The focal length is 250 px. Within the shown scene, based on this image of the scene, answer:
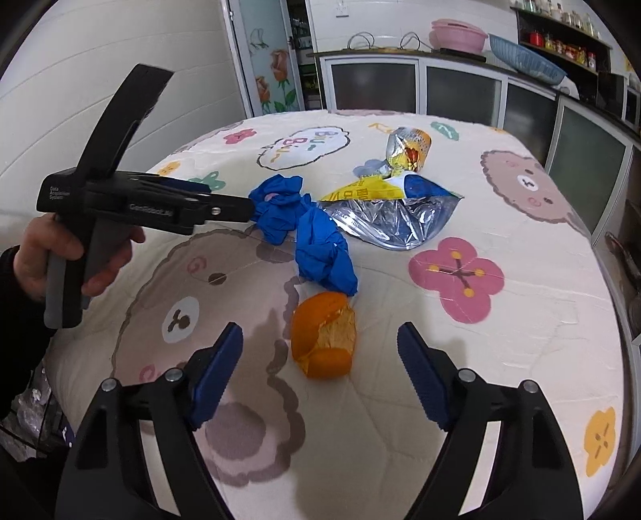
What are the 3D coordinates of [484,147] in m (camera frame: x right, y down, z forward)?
(0.306, -0.210, 0.347)

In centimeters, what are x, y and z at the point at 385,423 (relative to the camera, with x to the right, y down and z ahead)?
(3.6, 9.1, 11.2)

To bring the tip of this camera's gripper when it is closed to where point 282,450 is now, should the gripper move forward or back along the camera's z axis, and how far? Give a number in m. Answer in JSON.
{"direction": "back", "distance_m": 0.024}

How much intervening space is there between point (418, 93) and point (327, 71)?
1.554 feet

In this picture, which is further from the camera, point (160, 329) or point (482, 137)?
point (482, 137)

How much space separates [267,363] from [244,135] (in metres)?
0.505

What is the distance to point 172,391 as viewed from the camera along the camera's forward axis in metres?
0.062

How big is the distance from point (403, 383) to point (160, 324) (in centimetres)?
19.2

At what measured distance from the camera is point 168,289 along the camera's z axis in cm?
20.1

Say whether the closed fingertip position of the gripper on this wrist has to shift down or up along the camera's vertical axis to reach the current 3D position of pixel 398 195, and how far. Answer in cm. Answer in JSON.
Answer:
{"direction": "up", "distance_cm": 7.9}

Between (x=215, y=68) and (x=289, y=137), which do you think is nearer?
(x=289, y=137)

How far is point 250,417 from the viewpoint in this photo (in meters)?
0.120

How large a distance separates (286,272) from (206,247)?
99 mm

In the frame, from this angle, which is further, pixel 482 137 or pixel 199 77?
pixel 199 77

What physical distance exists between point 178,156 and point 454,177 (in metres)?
0.556

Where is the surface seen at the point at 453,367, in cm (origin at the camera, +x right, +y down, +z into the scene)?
(5.1, 4.1, 7.8)

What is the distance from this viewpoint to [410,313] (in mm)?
160

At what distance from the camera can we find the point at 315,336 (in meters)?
0.136

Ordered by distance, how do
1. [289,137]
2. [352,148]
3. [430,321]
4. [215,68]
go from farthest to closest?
[215,68] > [289,137] > [352,148] > [430,321]

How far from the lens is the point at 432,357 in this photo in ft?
0.277

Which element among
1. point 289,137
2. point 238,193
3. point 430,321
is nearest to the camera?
point 430,321

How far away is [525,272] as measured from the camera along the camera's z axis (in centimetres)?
16.5

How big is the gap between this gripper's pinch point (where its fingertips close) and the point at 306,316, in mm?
18

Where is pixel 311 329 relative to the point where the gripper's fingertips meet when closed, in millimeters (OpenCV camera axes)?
(-6, 3, 9)

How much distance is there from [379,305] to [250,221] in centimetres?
16.2

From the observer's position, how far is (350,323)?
15.0 cm

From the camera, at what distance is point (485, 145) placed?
353mm
